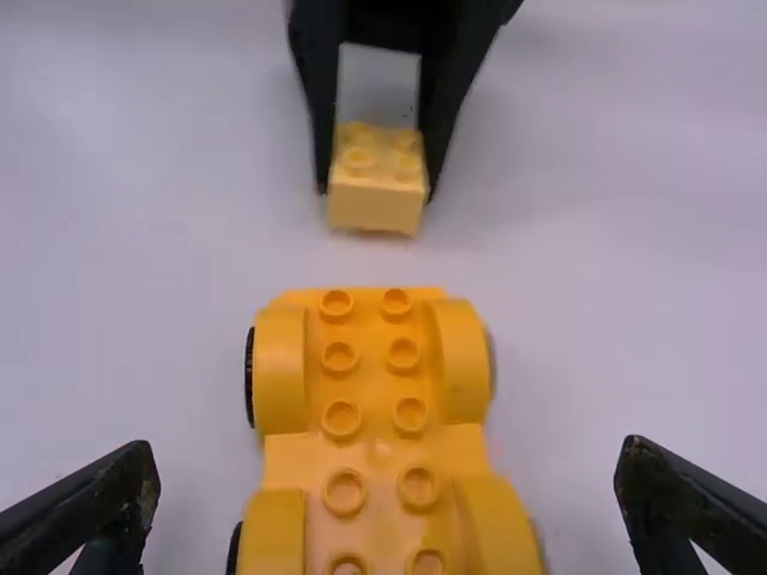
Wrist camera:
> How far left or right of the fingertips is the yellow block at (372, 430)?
0.4 centimeters to the left
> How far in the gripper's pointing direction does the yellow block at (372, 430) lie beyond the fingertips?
1.5 centimeters
